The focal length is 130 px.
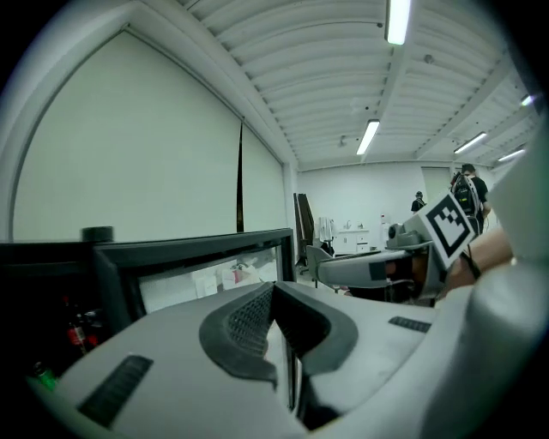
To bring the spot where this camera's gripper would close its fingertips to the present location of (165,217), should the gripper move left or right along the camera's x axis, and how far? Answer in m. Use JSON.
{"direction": "left", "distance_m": 0.737}

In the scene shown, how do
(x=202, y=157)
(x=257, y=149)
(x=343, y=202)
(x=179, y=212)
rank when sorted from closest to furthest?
(x=179, y=212), (x=202, y=157), (x=257, y=149), (x=343, y=202)

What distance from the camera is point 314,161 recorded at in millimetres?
3842

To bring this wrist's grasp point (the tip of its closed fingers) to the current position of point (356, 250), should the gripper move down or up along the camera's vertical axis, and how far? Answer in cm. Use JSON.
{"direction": "down", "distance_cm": 81.9}

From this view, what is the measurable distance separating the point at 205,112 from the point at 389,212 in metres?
4.586

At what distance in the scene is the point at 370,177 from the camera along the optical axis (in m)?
3.304

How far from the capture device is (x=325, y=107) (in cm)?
172.9

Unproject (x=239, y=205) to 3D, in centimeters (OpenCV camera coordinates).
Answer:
(-41.9, -16.9, 156.5)

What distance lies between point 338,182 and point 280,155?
200.2 cm

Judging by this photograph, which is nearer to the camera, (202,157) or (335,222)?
(202,157)

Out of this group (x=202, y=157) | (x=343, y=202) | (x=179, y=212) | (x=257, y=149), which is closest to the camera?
(x=179, y=212)

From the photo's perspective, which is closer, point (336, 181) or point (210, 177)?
point (210, 177)

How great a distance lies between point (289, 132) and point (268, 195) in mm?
1478

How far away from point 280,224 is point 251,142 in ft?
5.566

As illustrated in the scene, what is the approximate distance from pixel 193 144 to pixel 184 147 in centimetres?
10.3

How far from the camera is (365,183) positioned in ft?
10.968

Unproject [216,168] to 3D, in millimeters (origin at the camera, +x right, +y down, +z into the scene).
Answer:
(-581, -515, 1212)

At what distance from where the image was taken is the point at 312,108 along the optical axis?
177.8cm

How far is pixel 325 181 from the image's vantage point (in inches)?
149.03

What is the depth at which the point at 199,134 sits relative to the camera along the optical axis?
97.8cm

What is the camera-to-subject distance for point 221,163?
1280 millimetres

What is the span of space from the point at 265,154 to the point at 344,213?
2727 millimetres

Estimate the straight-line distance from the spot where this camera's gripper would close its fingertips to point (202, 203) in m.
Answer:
1.148

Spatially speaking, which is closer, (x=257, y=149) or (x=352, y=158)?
(x=257, y=149)

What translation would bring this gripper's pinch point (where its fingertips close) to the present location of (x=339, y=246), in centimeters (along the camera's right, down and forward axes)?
(180.5, 71.1, 323.4)

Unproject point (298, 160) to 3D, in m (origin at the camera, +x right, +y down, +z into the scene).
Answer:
(0.776, -1.805, 3.782)

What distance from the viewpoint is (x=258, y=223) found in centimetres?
193.7
